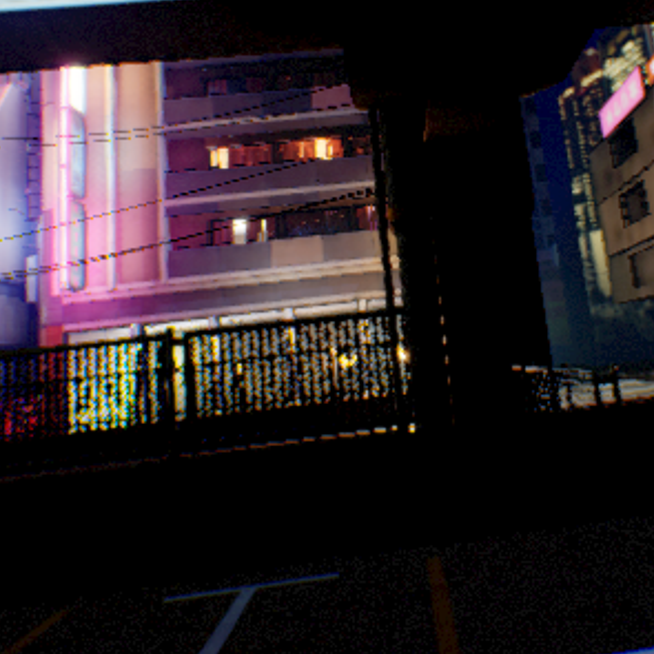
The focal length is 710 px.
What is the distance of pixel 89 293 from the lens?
2948 centimetres

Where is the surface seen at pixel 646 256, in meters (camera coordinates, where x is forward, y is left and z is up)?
(31.28, -14.83, 3.20)

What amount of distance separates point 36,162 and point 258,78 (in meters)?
9.97

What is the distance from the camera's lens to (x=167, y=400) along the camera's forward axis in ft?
25.5

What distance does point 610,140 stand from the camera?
3325 centimetres

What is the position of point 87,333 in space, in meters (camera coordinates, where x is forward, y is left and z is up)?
(31.63, 9.55, 0.05)

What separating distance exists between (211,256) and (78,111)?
778cm

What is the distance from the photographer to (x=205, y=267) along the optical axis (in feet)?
95.1

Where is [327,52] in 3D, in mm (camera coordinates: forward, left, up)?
(28838, 104, 11607)

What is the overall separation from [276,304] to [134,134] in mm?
9162

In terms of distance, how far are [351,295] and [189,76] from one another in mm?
12076

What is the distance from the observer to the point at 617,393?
8.11m

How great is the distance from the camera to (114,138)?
96.5 feet

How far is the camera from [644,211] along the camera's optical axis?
99.5 feet

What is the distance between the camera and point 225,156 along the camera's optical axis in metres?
31.6

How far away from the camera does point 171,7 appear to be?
1146 centimetres

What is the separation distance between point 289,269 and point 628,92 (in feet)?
55.2

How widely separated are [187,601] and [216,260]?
2333 centimetres
